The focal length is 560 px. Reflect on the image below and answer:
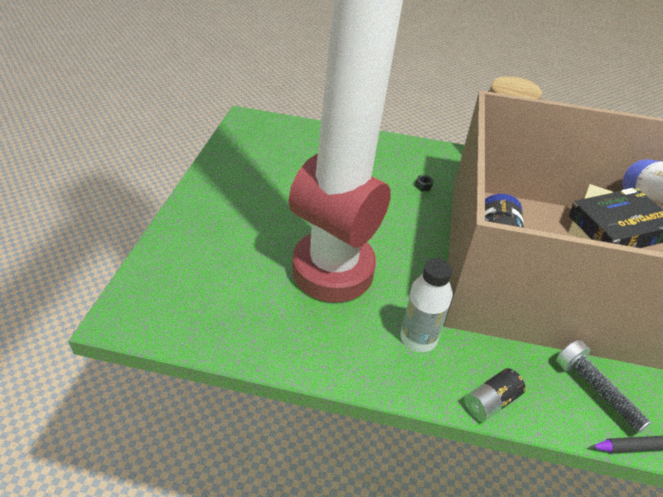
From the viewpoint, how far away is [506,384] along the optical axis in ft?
1.974

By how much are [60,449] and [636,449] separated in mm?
1100

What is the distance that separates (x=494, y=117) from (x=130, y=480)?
0.991 meters

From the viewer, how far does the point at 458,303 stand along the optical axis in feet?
2.176

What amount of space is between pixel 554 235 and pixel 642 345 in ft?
0.648

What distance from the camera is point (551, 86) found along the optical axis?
8.364 feet

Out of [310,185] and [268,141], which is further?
[268,141]

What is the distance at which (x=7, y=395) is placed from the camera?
4.153 ft

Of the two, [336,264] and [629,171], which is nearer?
[336,264]

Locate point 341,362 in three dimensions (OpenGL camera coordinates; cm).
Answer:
(1.2, -13.3, -64.8)

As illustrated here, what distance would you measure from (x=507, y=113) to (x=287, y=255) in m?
0.375

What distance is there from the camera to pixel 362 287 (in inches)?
27.93

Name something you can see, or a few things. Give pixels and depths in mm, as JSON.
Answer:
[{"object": "box", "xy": [620, 219], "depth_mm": 658}, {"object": "bottle", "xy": [428, 306], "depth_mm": 610}, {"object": "nut", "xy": [423, 183], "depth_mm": 888}, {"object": "bolt", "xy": [601, 384], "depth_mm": 620}]

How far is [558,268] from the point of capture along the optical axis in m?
0.597

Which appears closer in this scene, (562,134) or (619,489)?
(562,134)

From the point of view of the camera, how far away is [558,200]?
0.881 metres

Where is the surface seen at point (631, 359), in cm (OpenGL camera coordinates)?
(36.0, -13.4, -66.9)

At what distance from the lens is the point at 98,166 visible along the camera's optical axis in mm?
1904
